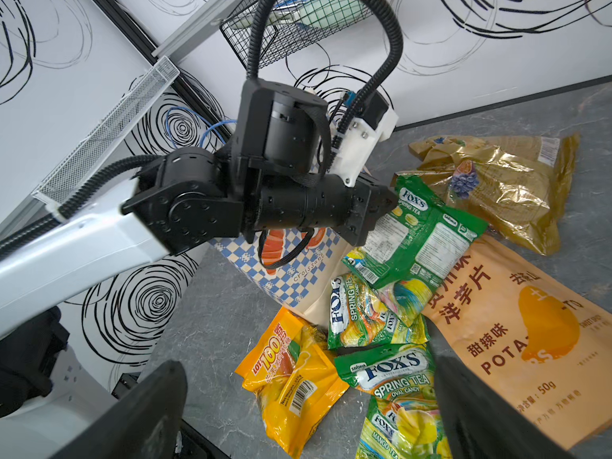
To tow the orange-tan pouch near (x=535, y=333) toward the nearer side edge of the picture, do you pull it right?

yes

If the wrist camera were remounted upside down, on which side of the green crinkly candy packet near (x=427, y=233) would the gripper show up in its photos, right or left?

right

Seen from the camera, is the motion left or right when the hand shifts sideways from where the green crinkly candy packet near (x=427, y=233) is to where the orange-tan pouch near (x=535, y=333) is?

right

